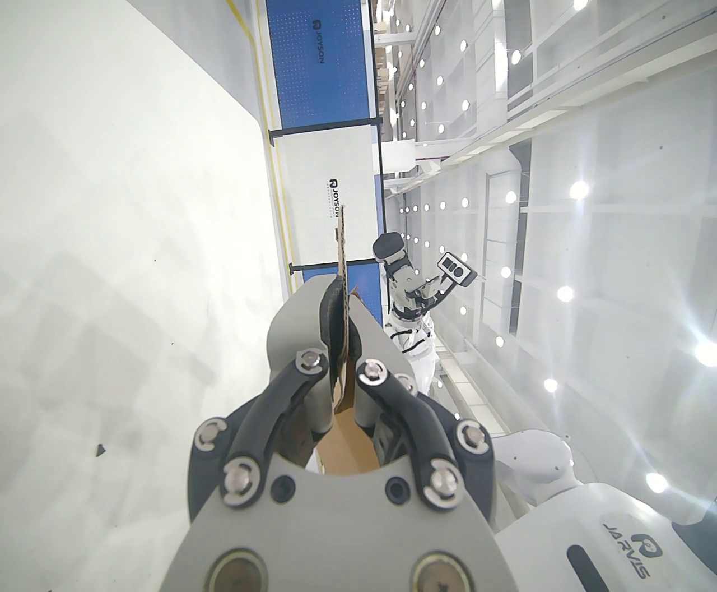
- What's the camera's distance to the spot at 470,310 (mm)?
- About 6588 millimetres from the camera.
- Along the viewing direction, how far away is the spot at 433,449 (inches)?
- The camera is 2.5 inches from the spot at 433,449.
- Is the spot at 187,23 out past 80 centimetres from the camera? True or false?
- true
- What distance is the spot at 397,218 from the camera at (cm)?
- That's 796.9 centimetres.
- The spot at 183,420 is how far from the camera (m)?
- The depth is 0.264 metres.
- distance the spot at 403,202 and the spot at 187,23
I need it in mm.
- Roughly 7196 millimetres.
